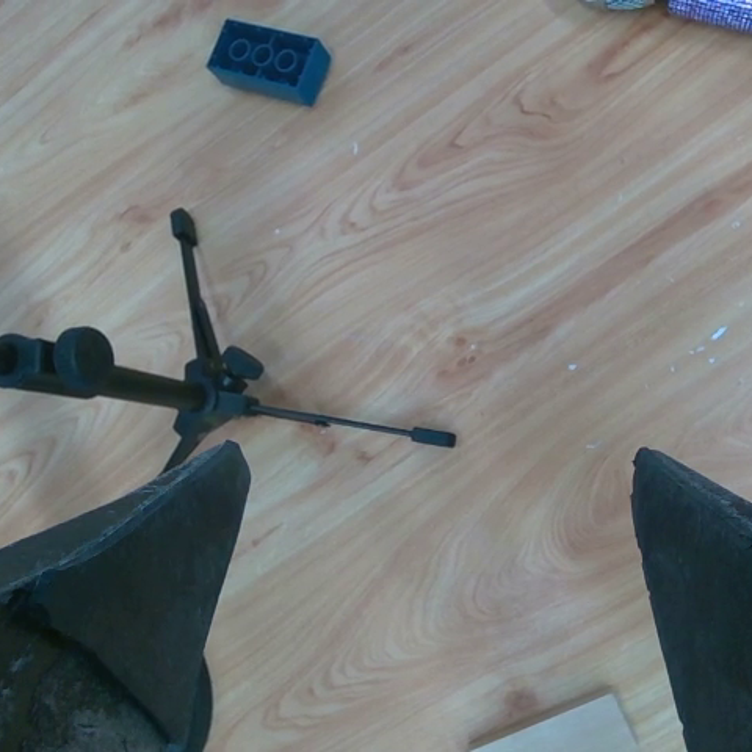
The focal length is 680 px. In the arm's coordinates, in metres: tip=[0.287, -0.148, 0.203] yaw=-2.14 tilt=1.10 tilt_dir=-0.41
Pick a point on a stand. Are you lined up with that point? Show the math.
Stand: at (66, 367)
Going straight down, the gripper lands at: (545, 491)
Gap right in the picture ≈ -0.143 m
Gap up in the picture ≈ 0.036 m
Picture right, in the arm's axes = (cos(yaw), sin(yaw)) = (cos(-2.14), sin(-2.14)) = (-0.539, -0.842)
Picture up, in the arm's axes = (-sin(yaw), cos(yaw)) = (0.842, -0.539)
Move = gap right × picture right + gap up × picture up = -0.143 × (-0.539, -0.842) + 0.036 × (0.842, -0.539) = (0.107, 0.101) m
New position = tip + move = (0.287, -0.148) + (0.107, 0.101) = (0.394, -0.047) m
Distance to move = √(0.107² + 0.101²) = 0.147 m
Lined up (within 0.02 m)? 0.147 ≥ 0.02, so no
